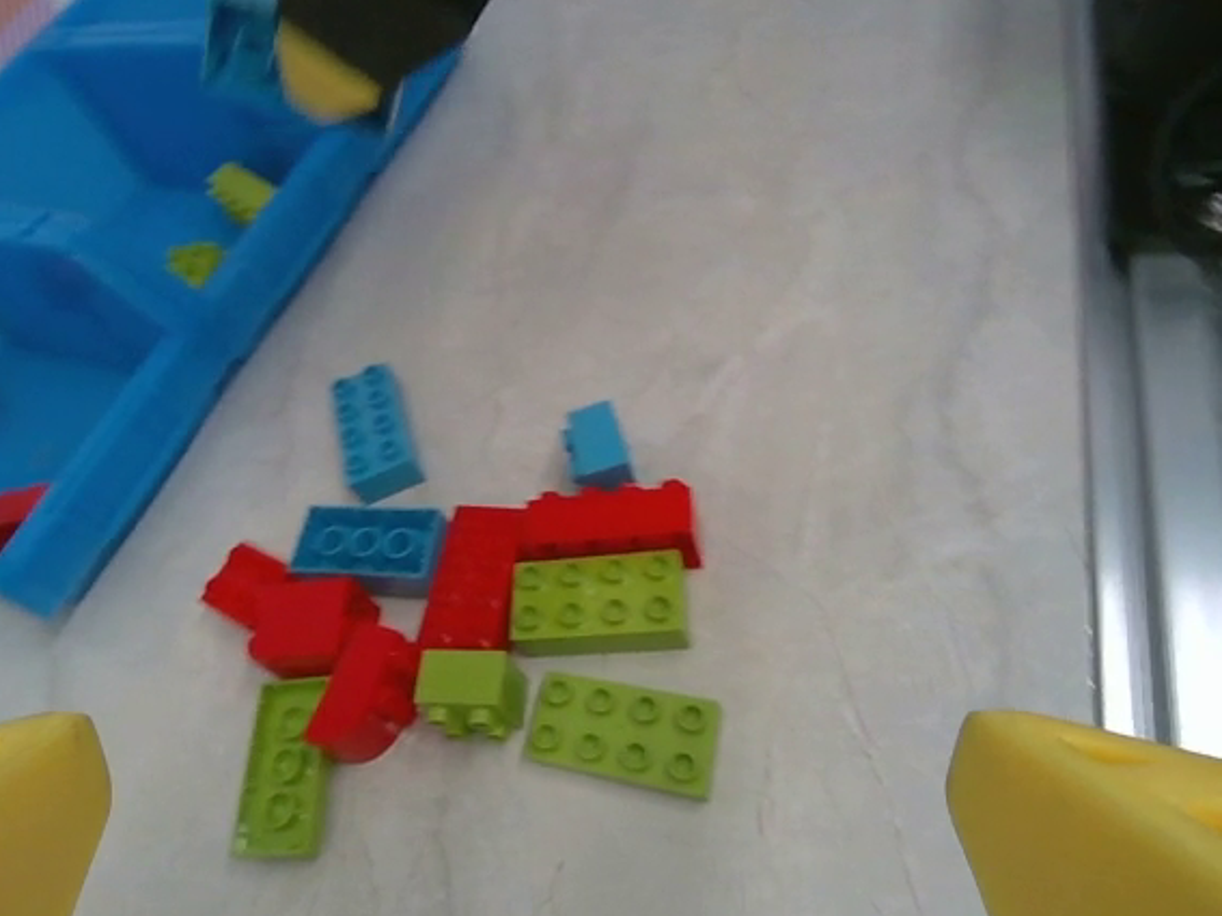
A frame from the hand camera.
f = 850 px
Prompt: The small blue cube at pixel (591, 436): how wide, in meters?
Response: 0.022 m.

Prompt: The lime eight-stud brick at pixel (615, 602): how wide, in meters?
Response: 0.034 m.

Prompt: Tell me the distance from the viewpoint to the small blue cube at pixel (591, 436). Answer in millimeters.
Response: 335 mm.

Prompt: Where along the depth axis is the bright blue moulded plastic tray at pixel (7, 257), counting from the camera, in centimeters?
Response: 41.8 cm.

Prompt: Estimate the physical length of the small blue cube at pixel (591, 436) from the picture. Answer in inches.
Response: 1.4 in.

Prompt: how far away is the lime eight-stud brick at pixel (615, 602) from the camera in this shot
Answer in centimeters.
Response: 30.5 cm.

